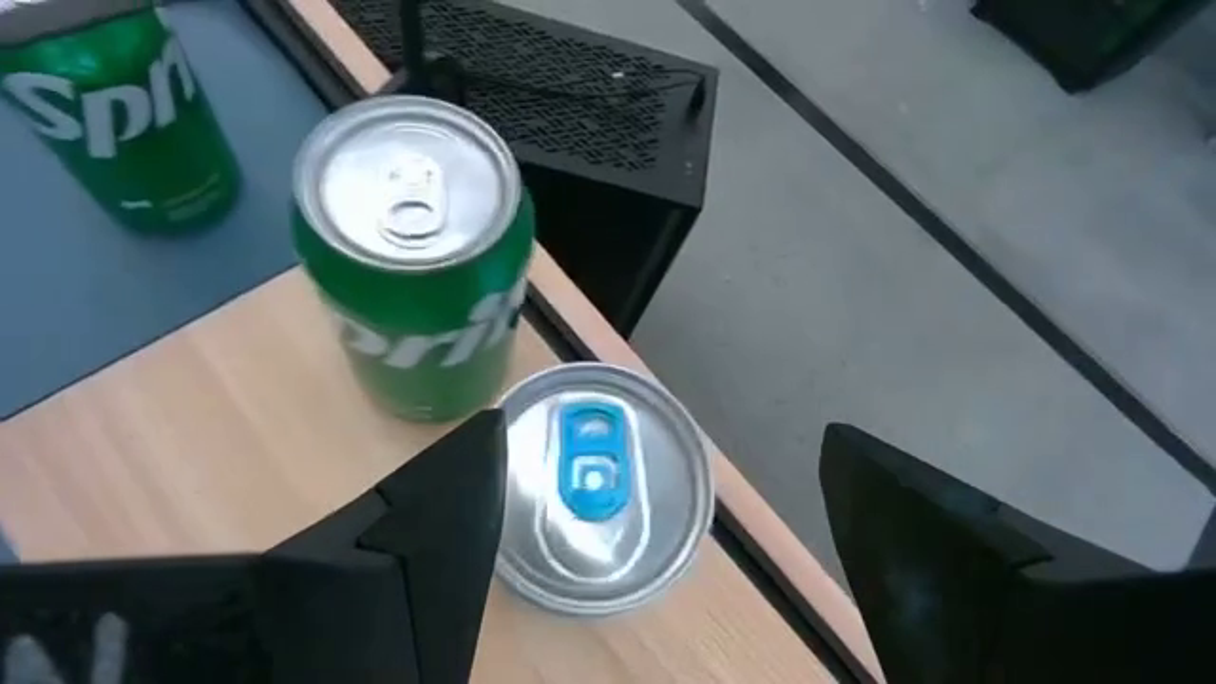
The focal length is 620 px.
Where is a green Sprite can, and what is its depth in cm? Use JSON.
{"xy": [411, 221], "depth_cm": 15.2}
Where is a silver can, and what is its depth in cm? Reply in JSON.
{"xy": [580, 563], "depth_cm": 11.6}
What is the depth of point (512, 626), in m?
0.231
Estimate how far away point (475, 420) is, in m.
0.100
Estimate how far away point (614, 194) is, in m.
0.714
